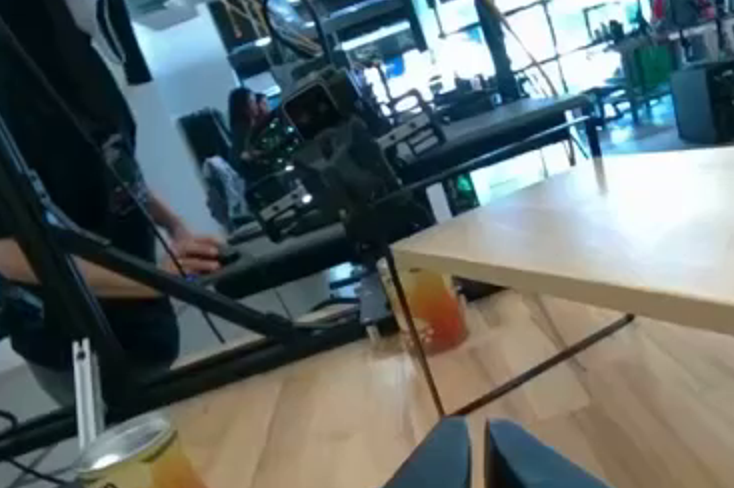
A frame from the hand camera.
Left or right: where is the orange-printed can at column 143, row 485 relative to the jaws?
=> Left
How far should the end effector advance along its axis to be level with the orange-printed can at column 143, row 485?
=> 248 mm
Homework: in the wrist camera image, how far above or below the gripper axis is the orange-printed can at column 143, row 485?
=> 176 mm down
